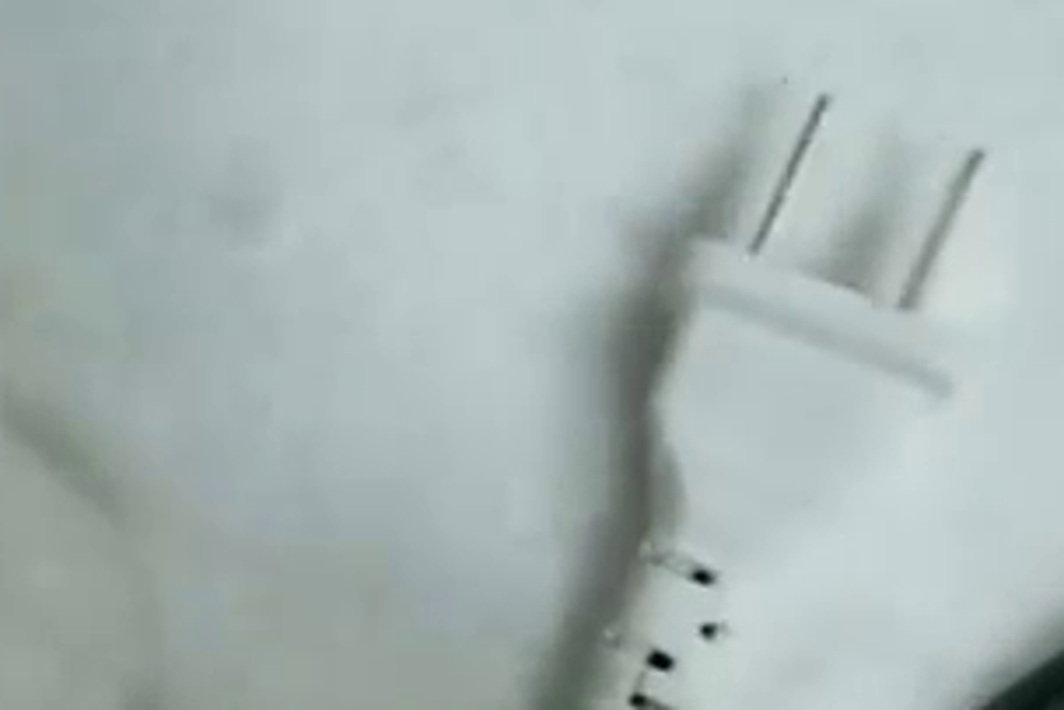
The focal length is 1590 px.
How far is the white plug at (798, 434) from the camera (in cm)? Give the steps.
Physical size ≈ 1.9 cm
Edge pixels: (656, 397), (887, 458)
Size in the image = √((887 − 656)² + (458 − 397)²) = 239 px
Depth = focal length × physical size ÷ size in the image = 1590 × 1.9 ÷ 239 = 12.6 cm
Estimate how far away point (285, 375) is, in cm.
14.0
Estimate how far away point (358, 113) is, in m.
0.143
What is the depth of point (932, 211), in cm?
13.4
